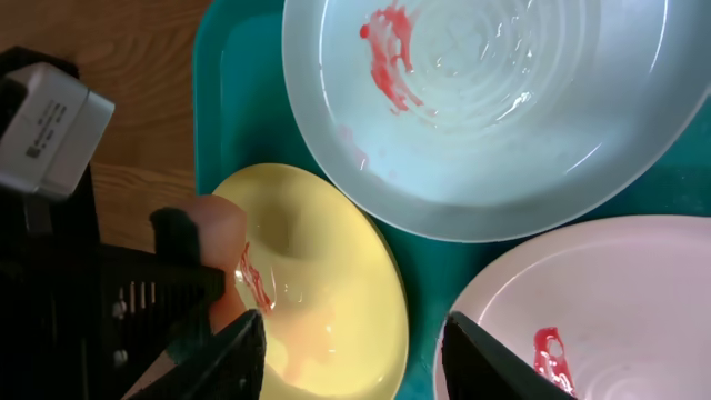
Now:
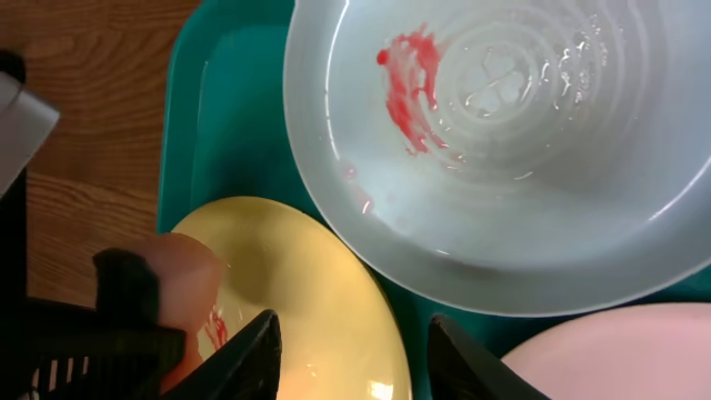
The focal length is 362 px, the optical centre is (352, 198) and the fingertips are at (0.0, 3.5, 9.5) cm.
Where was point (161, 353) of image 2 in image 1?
[206, 287]
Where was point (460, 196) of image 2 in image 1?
[438, 147]
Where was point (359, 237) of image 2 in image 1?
[359, 190]
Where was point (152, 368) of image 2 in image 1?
[201, 296]
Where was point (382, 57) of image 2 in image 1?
[364, 31]
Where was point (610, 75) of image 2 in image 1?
[554, 27]
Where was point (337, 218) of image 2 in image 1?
[338, 175]
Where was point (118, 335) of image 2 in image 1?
[172, 269]
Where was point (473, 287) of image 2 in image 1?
[454, 223]
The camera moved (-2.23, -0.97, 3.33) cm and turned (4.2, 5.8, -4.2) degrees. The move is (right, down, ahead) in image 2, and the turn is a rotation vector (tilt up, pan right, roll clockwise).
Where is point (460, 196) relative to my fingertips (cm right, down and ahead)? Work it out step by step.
Same point in image 1: (438, 147)
Lens distortion: small
With the camera's turn undone = (438, 147) rotated by (-4.2, -5.8, 4.2) degrees = (402, 179)
Disparity in x = 402 - 460 = -58 px
Pixels from centre = 402 - 352 = 50 px
Depth = (focal length · move right - pixels from centre · move ahead) / disparity = (362 · (-2.23) - 50 · 3.33) / (-58) = (-807.26 - 166.5) / (-58) = -973.76 / (-58) = 16.8 cm
Right of the camera = (x - centre x) · depth / focal length = (460 - 352) · 16.8 / 362 = 5.0 cm
Down from the camera = (y - centre y) · depth / focal length = (196 - 198) · 16.8 / 362 = -0.1 cm
Offset = (right, down, depth) - fingertips = (5.0, -0.1, 16.8) - (0.0, 3.5, 9.5) = (5.0, -3.6, 7.3) cm
Would the fingertips close on that exact spot? no
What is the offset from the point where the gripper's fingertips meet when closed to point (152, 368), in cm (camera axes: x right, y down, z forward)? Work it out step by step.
Same point in image 1: (201, 296)
Lens distortion: small
With the camera's turn undone = (201, 296) rotated by (-4.2, -5.8, 4.2) degrees = (143, 317)
Disparity in y = 317 - 368 = -51 px
Pixels from centre = 317 - 198 = 119 px
Depth = (focal length · move down - pixels from centre · move ahead) / disparity = (362 · (-0.97) - 119 · 3.33) / (-51) = (-351.14 - 396.27) / (-51) = -747.41 / (-51) = 14.7 cm
Right of the camera = (x - centre x) · depth / focal length = (152 - 352) · 14.7 / 362 = -8.1 cm
Down from the camera = (y - centre y) · depth / focal length = (368 - 198) · 14.7 / 362 = 6.9 cm
Offset = (right, down, depth) - fingertips = (-8.1, 6.9, 14.7) - (0.0, 3.5, 9.5) = (-8.1, 3.4, 5.2) cm
Would the fingertips close on that exact spot? no
